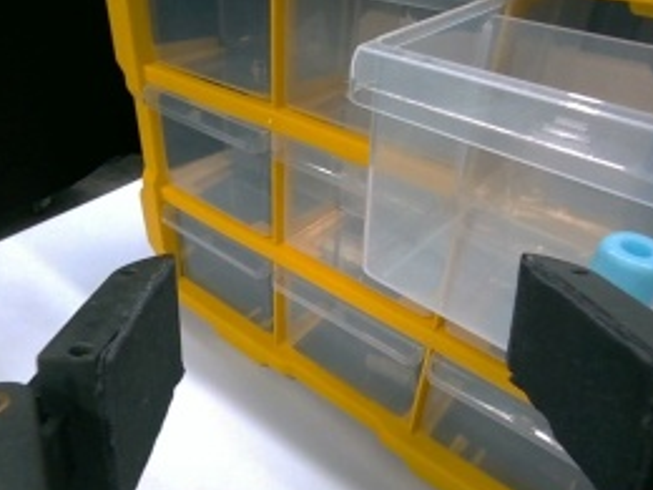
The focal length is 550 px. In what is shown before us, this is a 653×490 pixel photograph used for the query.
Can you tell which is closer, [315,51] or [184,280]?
[315,51]

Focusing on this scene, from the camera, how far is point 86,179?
1.879 meters

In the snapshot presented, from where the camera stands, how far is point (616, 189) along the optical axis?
0.368 ft

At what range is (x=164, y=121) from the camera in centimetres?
39.5

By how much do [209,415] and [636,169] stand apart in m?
0.350

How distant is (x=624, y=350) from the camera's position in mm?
77

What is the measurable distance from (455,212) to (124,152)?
1.810 metres

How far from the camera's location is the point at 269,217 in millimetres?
359

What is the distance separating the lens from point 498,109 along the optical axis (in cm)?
12.4

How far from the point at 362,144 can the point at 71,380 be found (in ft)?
0.761

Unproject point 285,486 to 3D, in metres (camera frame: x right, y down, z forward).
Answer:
(-0.027, 0.158, 0.353)

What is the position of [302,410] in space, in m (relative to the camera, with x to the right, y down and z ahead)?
(-0.018, 0.123, 0.402)

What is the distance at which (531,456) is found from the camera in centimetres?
30.9

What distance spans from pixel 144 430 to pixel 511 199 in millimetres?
110

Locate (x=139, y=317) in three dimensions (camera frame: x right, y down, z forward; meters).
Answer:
(-0.028, 0.011, 0.081)

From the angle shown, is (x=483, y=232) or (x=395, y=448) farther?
(x=395, y=448)

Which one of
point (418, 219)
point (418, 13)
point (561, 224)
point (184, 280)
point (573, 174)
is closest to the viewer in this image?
point (573, 174)

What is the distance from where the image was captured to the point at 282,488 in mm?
350

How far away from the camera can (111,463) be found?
71 millimetres

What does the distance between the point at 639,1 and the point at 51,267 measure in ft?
1.696

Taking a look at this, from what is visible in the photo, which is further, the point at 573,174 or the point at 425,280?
the point at 425,280

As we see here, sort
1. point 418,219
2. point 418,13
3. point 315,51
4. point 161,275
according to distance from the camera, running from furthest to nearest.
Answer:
point 315,51 → point 418,13 → point 418,219 → point 161,275

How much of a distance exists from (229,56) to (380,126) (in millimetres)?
196
